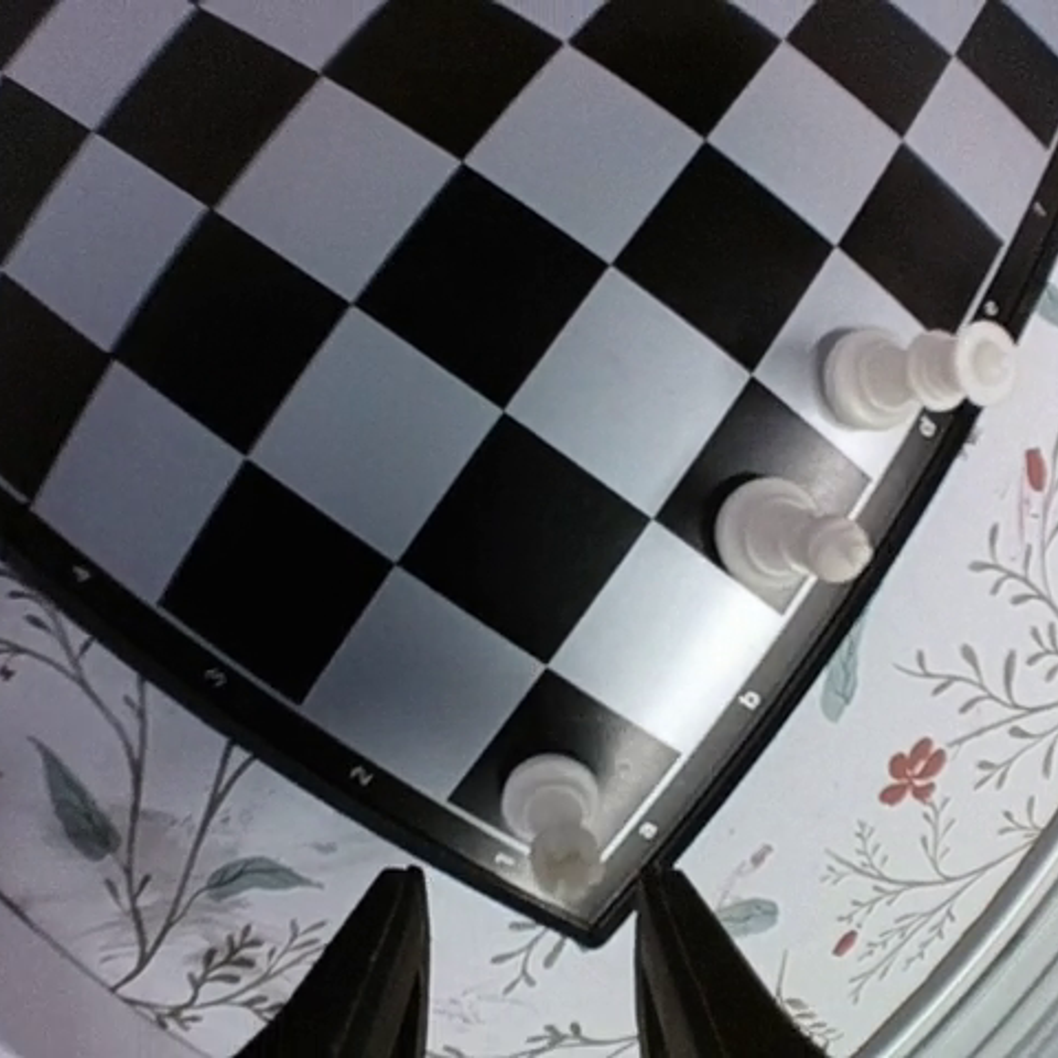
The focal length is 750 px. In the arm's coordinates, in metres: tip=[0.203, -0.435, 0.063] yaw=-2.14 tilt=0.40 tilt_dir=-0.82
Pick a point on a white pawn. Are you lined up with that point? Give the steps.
White pawn: pixel (880, 384)
Where the gripper would land: (518, 824)
Gap right in the image ~ 0.062 m
Gap up in the image ~ 0.073 m
Image right, in the arm's axes = (cos(yaw), sin(yaw)) = (cos(-2.14), sin(-2.14)) = (-0.539, -0.842)
Image up, in the arm's axes = (-sin(yaw), cos(yaw)) = (0.842, -0.539)
Move = gap right * image right + gap up * image up = 0.062 * (-0.539, -0.842) + 0.073 * (0.842, -0.539) = (0.028, -0.092) m
Target = tip + move = (0.203, -0.435) + (0.028, -0.092) = (0.231, -0.527) m
Length of the move = sqrt(0.028**2 + (-0.092)**2) = 0.096 m
Lined up (within 0.02 m)? 0.096 >= 0.02, so no
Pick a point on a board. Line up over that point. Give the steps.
Board: pixel (355, 342)
Where the gripper would land: (518, 824)
Gap right in the image ~ -0.026 m
Gap up in the image ~ 0.080 m
Image right, in the arm's axes = (cos(yaw), sin(yaw)) = (cos(-2.14), sin(-2.14)) = (-0.539, -0.842)
Image up, in the arm's axes = (-sin(yaw), cos(yaw)) = (0.842, -0.539)
Move = gap right * image right + gap up * image up = -0.026 * (-0.539, -0.842) + 0.080 * (0.842, -0.539) = (0.081, -0.021) m
Target = tip + move = (0.203, -0.435) + (0.081, -0.021) = (0.284, -0.456) m
Length of the move = sqrt(0.081**2 + (-0.021)**2) = 0.084 m
Lined up already (within 0.02 m)? 0.084 >= 0.02, so no
